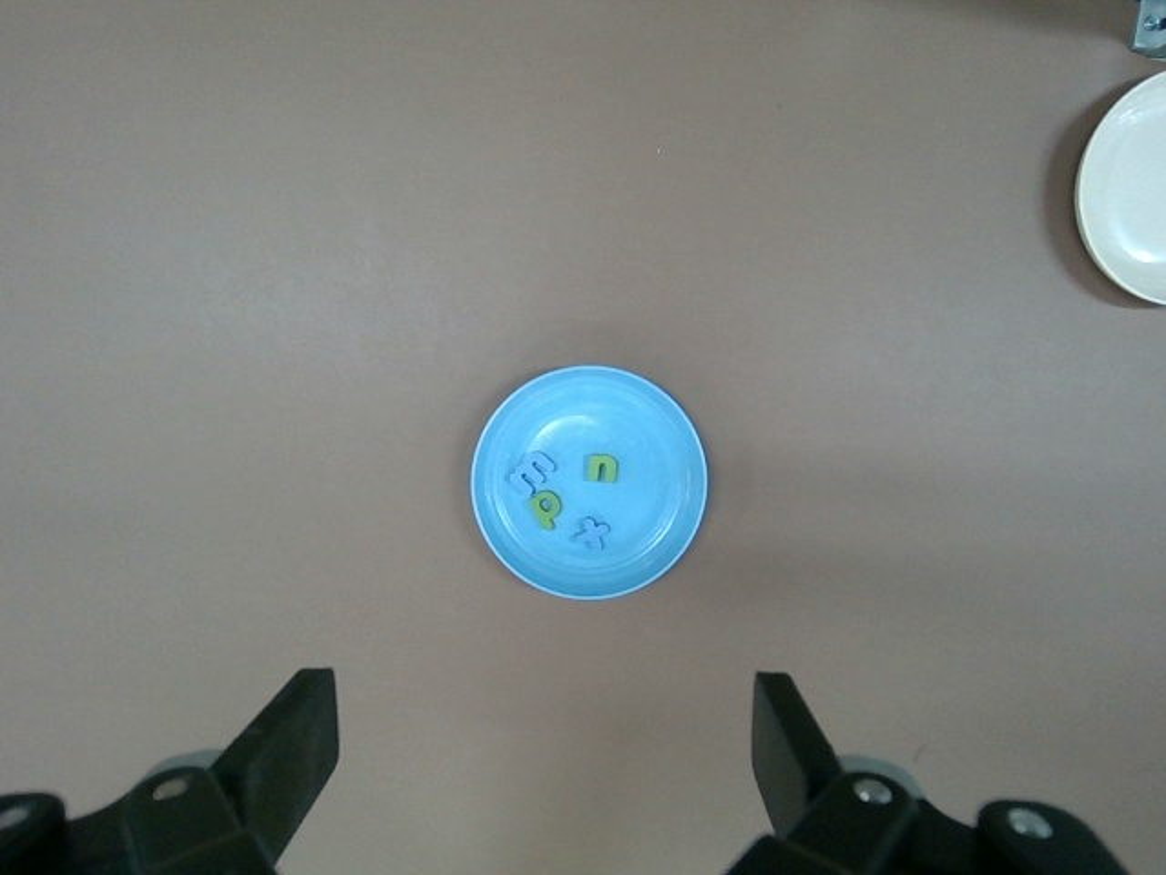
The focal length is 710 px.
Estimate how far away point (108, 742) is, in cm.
62.6
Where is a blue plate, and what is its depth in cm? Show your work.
Pixel: (589, 478)
Endpoints: (472, 483), (705, 483)
Apparent size = 705 − 472 = 233 px
Real size ≈ 19.8 cm
Distance from the camera = focal length × real size / apparent size = 710 × 19.8 / 233 = 60.3 cm
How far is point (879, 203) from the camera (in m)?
0.614
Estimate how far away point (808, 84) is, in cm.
60.3
